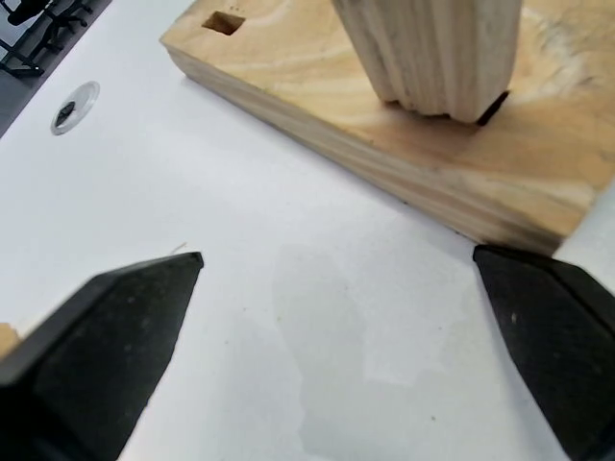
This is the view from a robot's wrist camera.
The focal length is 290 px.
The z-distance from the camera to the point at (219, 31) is 188 mm.
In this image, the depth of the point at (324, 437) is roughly 100 mm.
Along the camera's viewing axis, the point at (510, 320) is 75 mm out.
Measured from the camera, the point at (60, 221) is 219 mm away.
